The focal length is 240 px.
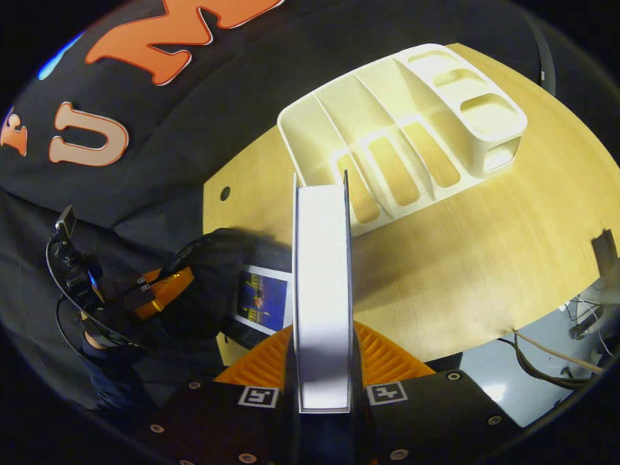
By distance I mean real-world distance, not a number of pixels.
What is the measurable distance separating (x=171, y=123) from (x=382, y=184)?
590 millimetres

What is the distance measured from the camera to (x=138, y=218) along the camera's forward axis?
85.1 cm

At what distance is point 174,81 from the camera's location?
1.170 ft

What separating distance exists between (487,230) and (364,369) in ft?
1.11

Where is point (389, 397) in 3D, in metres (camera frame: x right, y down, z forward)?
(0.027, 0.066, 0.057)

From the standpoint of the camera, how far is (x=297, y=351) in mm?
109

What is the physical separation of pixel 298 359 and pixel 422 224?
1.098 feet

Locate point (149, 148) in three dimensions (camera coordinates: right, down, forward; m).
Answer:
(-0.504, -0.297, 0.546)

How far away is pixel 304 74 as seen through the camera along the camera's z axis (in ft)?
1.53

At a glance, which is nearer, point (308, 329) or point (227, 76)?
point (308, 329)

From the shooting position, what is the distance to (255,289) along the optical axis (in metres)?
0.51

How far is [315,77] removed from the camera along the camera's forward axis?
1.576 ft

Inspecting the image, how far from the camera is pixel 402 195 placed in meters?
0.39

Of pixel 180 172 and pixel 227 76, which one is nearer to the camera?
pixel 227 76

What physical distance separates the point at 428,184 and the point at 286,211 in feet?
1.09

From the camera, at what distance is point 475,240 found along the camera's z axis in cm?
30.0
